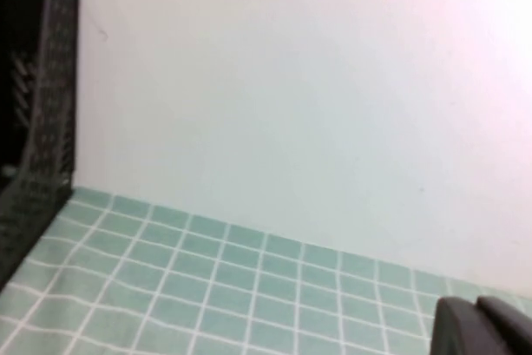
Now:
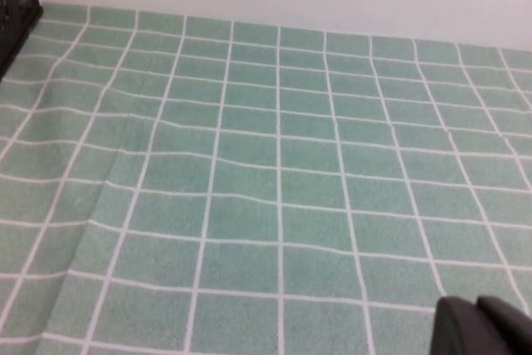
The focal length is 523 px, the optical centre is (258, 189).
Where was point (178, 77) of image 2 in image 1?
[172, 272]
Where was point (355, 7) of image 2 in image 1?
[331, 226]
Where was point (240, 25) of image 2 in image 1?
[235, 227]
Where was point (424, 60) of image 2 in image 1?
[382, 281]
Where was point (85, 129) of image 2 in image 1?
[84, 320]
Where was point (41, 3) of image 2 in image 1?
[75, 187]
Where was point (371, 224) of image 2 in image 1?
out of view
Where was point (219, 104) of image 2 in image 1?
[201, 305]
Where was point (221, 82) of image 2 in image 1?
[208, 281]
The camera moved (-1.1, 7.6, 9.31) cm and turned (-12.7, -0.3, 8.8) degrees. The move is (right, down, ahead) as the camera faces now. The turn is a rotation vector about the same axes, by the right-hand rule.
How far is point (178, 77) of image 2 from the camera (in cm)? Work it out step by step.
In image 1: (172, 272)
Lens distortion: small
Without the rotation = (172, 272) rotated by (12.7, 0.3, -8.8) degrees = (181, 168)
Disparity in y = 168 − 77 = 91 px
Pixels from centre = 168 − 189 = -21 px
Depth = (focal length × move down − pixels from centre × move ahead) / disparity = (523 × 7.6 − (-21) × 9.31) / 91 = (3974.8 − (-195.51)) / 91 = 4170.31 / 91 = 45.8 cm
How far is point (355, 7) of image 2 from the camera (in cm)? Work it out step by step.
In image 1: (331, 226)
Lens distortion: small
Without the rotation = (331, 226) rotated by (12.7, 0.3, -8.8) degrees = (331, 98)
Disparity in y = 98 − 7 = 91 px
Pixels from centre = 98 − 189 = -91 px
Depth = (focal length × move down − pixels from centre × move ahead) / disparity = (523 × 7.6 − (-91) × 9.31) / 91 = (3974.8 − (-847.21)) / 91 = 4822.01 / 91 = 53.0 cm
